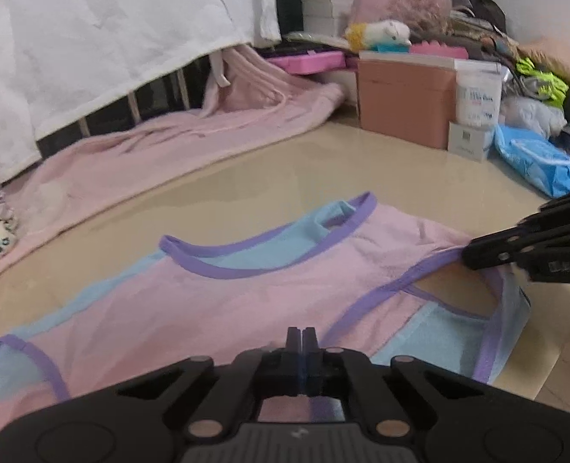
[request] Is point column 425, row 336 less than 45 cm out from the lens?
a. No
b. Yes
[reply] b. Yes
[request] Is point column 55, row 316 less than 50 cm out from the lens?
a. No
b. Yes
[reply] b. Yes
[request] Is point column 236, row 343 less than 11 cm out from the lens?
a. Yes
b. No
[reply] b. No
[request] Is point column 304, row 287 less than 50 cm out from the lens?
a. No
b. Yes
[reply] b. Yes
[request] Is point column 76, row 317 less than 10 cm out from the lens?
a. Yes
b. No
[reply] b. No
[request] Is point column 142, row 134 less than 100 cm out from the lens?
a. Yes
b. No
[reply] a. Yes
